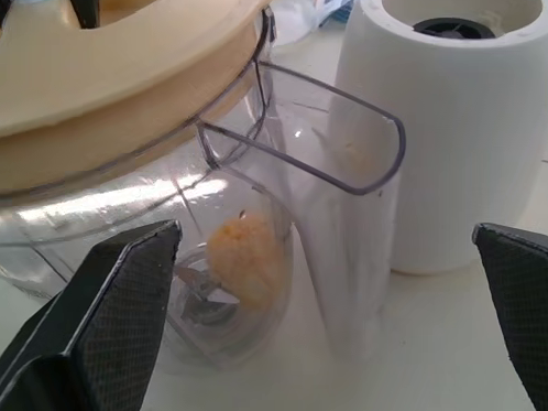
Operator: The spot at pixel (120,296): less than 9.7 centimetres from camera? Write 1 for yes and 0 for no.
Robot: 1
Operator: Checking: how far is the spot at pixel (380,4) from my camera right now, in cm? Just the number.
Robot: 21.8
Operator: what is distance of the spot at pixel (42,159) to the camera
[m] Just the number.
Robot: 0.094
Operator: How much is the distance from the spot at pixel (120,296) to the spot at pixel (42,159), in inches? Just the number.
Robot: 1.7
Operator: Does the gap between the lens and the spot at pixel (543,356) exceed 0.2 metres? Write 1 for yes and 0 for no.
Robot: 0
